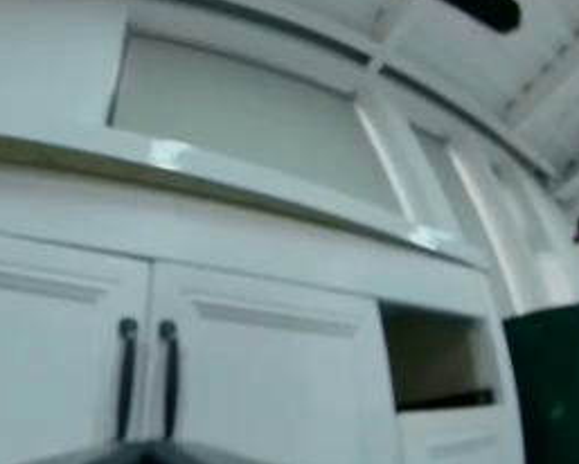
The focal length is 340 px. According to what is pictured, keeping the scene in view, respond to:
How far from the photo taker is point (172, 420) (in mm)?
233

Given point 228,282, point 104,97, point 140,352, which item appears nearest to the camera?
point 140,352

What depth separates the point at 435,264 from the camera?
60.0 cm

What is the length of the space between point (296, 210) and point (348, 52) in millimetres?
2472

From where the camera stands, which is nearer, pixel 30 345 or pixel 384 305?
pixel 30 345

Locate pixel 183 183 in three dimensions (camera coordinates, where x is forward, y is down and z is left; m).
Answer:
(0.373, -0.057, 0.115)

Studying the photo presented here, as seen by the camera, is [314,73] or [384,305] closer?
[384,305]

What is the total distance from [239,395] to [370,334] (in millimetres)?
194

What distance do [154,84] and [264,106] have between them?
621 mm

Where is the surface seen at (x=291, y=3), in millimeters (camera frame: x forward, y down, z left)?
(2211, -1527, -119)

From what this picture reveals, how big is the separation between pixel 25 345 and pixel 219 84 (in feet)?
6.159

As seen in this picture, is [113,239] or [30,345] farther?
[113,239]

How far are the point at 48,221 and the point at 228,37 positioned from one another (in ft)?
6.995

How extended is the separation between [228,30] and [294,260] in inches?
81.11

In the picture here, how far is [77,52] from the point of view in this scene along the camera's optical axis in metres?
1.203

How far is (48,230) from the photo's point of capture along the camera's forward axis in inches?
10.46

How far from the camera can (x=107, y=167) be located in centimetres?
32.5

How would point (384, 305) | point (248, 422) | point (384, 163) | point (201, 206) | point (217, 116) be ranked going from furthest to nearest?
1. point (384, 163)
2. point (217, 116)
3. point (384, 305)
4. point (201, 206)
5. point (248, 422)

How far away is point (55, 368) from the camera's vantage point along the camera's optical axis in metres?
0.211

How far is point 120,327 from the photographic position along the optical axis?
0.259 meters

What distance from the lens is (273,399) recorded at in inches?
12.30

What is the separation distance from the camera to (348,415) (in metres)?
0.352

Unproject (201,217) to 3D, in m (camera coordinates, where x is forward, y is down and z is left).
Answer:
(0.378, -0.018, 0.096)
